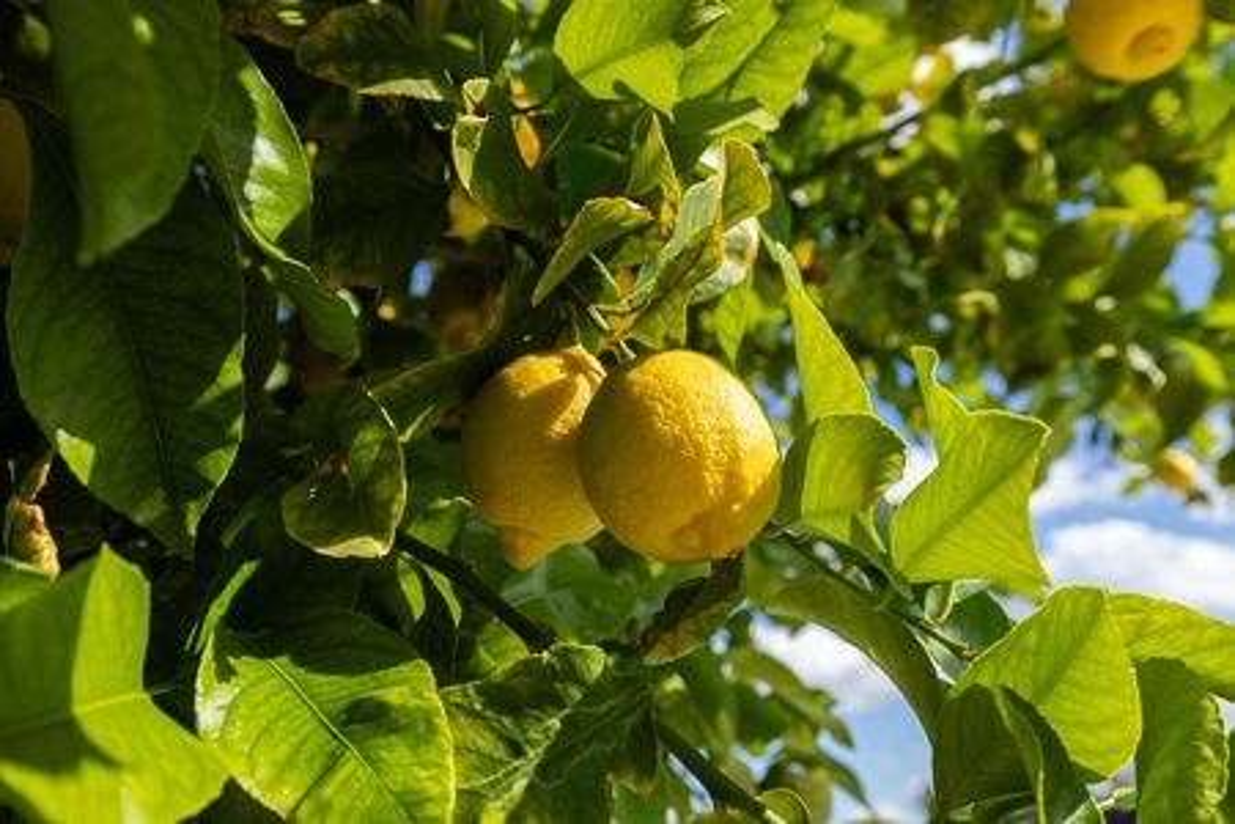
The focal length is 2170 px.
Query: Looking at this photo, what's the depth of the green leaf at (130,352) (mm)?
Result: about 624 mm
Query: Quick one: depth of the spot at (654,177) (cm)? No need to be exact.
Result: about 68 cm
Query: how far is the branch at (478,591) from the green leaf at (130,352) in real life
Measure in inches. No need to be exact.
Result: about 6 in
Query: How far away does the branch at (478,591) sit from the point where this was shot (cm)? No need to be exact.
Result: about 71 cm
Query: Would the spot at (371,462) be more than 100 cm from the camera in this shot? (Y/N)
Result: N
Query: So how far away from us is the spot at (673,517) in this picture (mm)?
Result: about 642 mm
